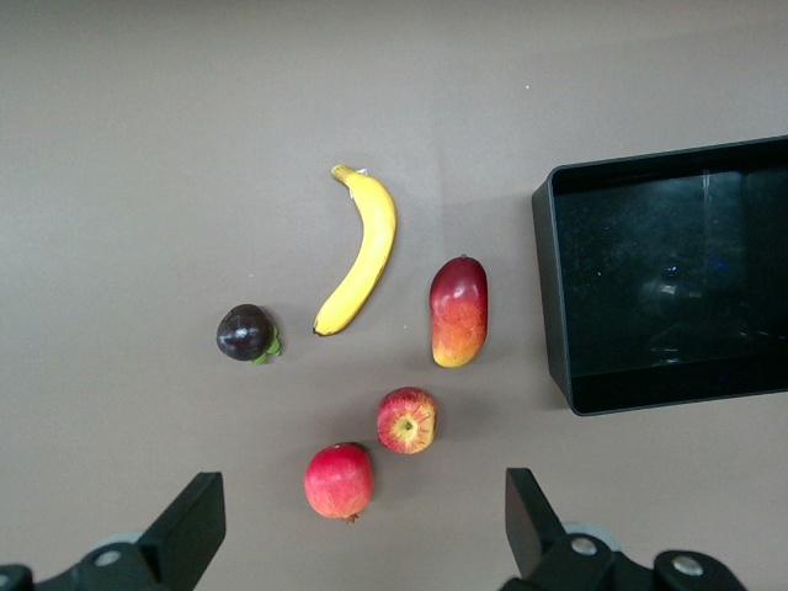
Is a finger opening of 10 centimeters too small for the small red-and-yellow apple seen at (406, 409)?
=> No
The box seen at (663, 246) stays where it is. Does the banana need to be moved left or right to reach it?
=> Right
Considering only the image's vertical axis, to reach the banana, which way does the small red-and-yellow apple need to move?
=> Up
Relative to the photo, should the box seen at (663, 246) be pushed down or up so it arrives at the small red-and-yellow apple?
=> Down
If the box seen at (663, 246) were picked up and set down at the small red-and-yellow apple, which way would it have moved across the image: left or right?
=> Left
